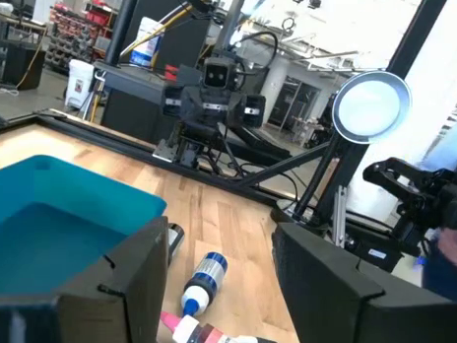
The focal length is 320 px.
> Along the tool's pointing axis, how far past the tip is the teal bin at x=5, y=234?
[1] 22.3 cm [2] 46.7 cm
1
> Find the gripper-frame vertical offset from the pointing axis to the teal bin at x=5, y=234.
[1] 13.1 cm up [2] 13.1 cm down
2
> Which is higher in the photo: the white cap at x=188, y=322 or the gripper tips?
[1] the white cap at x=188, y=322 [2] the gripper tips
2
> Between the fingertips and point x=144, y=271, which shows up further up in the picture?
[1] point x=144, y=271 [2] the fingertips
2
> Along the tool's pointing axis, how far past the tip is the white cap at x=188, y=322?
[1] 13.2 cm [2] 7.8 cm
1
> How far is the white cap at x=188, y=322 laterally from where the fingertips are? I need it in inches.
0.7 in to the left
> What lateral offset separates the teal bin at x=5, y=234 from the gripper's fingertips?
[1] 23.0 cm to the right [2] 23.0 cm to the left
2
